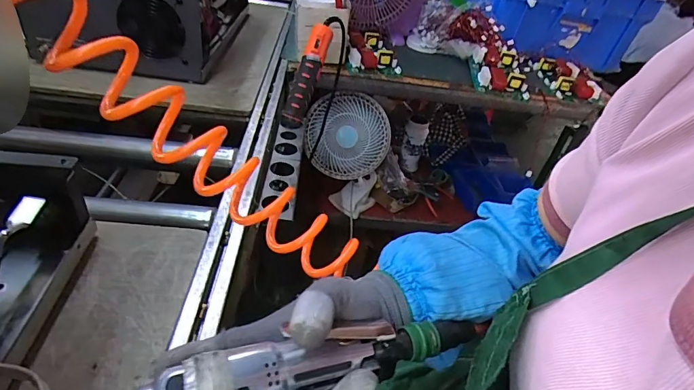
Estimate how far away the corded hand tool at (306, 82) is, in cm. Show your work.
Opposite edges: (323, 24), (288, 127)
True size across the view ~ 20.3 cm
Size in the image = sqrt((323 - 288)**2 + (127 - 24)**2) = 109 px
Focal length ~ 400 px
Depth = focal length * true size / size in the image = 400 * 20.3 / 109 = 74.5 cm
